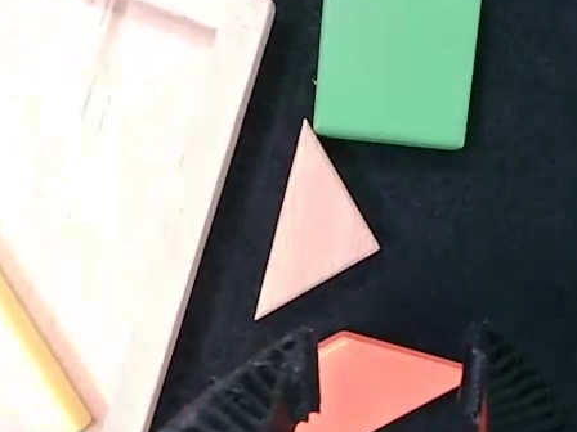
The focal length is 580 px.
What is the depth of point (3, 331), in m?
0.142
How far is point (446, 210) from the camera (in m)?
0.149
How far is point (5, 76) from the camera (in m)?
0.135
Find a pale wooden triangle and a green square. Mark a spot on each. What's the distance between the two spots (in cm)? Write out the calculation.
Pale wooden triangle: at (312, 224), depth ~ 14.0 cm
Green square: at (399, 61), depth ~ 13.5 cm
Gap in the image plane ~ 4.3 cm
Depth gap = 14.0 - 13.5 = 0.5 cm
Straight-line distance = sqrt(gap in the image plane**2 + depth gap**2) = sqrt(4.3**2 + 0.5**2) = 4.3 cm
